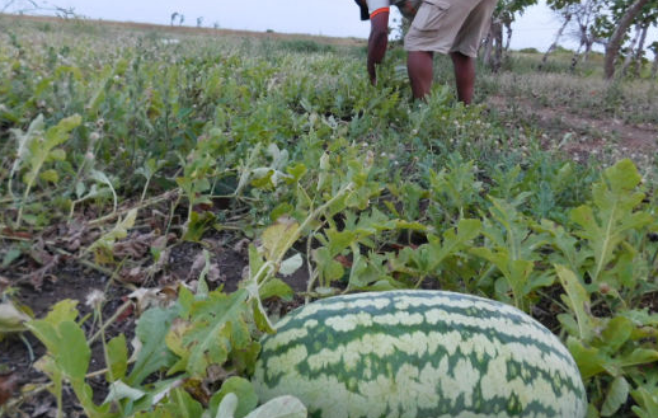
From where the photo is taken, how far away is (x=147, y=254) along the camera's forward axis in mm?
2199

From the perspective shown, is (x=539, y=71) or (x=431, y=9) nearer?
(x=431, y=9)

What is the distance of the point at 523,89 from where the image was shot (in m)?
7.87

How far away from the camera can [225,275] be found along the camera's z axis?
2158 mm

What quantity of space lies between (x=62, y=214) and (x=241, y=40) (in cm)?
1037

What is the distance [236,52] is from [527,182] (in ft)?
17.9

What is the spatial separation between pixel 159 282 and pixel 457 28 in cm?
450

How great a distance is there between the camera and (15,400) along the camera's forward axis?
1.31 meters

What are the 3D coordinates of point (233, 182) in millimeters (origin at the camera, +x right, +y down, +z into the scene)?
(-473, -132, 2801)

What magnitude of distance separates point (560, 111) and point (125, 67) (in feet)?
17.5

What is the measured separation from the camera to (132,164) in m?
2.61

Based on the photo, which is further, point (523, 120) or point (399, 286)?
point (523, 120)

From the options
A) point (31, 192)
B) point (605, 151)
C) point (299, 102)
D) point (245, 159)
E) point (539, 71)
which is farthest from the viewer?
point (539, 71)

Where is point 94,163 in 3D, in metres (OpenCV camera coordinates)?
(-1.02, -0.20, 2.47)

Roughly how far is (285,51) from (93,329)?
9.73 m

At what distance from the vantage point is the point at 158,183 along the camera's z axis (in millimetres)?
2660

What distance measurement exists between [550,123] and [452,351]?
493 centimetres

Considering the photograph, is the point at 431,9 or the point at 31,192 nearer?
the point at 31,192

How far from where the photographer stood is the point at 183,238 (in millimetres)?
2309

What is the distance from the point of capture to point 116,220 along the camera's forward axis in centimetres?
236

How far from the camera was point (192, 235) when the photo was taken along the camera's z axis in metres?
2.32

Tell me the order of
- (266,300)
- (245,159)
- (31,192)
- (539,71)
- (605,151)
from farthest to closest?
(539,71)
(605,151)
(245,159)
(31,192)
(266,300)

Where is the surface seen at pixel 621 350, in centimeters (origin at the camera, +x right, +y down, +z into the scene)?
(89, 43, 174)
